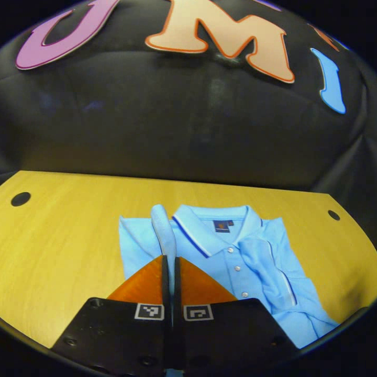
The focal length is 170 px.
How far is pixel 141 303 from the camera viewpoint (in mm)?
67

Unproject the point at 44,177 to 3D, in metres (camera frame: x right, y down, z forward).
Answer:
(-0.337, -0.033, 0.286)

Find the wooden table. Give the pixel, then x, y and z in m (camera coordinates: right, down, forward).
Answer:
[47,246], at (-0.187, 0.089, 0.152)

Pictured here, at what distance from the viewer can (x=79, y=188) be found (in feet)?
0.925

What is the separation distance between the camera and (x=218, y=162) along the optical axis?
35.6 centimetres

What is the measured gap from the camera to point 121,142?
295 millimetres

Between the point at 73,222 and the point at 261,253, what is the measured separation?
27.8 cm

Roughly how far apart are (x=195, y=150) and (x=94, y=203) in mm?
225

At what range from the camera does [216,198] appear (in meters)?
0.336

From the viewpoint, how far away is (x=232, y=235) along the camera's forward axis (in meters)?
0.241

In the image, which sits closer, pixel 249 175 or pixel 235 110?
pixel 235 110

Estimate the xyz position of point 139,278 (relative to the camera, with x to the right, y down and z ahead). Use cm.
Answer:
(-3.2, 7.0, 9.6)

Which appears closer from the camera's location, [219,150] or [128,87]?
[128,87]

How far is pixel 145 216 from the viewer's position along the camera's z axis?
0.824 feet

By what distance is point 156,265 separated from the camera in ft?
0.386

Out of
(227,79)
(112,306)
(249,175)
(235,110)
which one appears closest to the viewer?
(112,306)

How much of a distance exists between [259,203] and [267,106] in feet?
0.782

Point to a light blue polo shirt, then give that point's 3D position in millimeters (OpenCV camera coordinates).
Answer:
[241, 256], at (74, 105, 203)

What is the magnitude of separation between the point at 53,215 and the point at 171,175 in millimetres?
254
